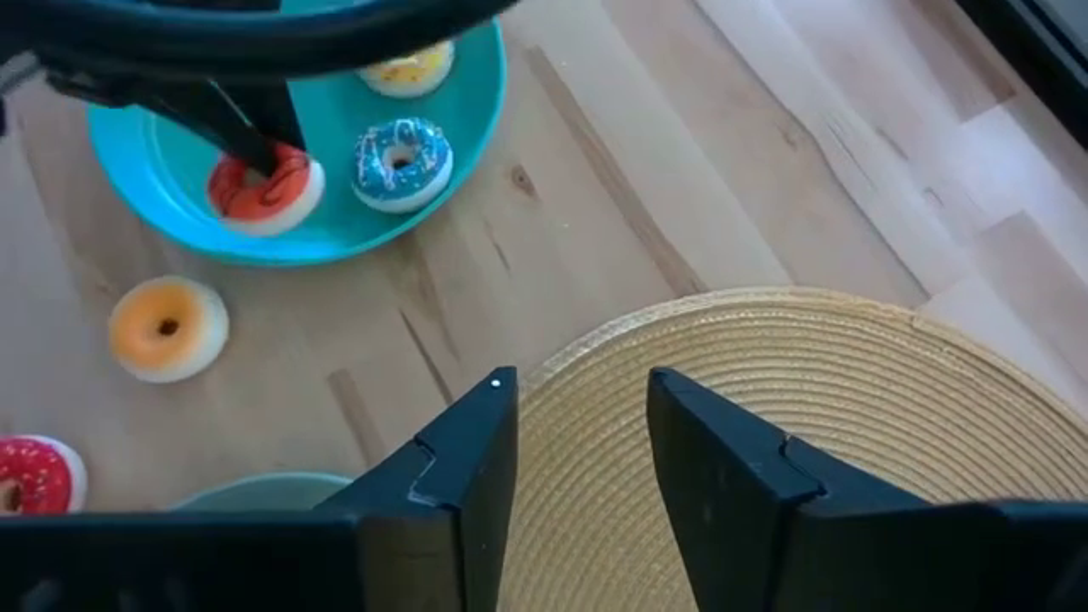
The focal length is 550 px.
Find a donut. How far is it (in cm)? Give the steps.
Position in the image: (167, 317)
Opposite edges: (127, 370), (208, 288)
Apparent size = sqrt((208 - 127)^2 + (370 - 288)^2) = 115 px
Actual size: about 4.8 cm
Depth = focal length * actual size / apparent size = 550 * 4.8 / 115 = 23.0 cm
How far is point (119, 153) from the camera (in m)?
0.256
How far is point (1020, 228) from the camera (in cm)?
28.3
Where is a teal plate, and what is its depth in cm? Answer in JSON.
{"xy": [157, 160], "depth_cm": 26.6}
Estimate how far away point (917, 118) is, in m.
0.299
